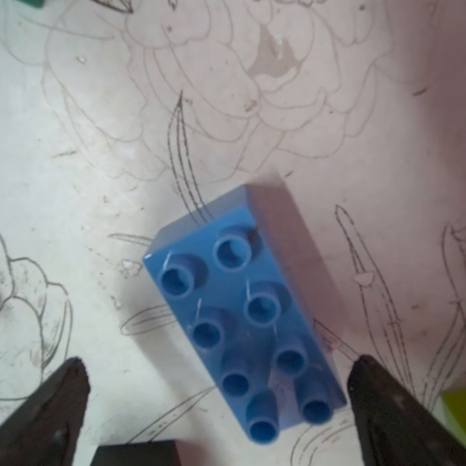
Fingertips: closer than 8 centimetres to the blue brick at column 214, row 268? Yes.
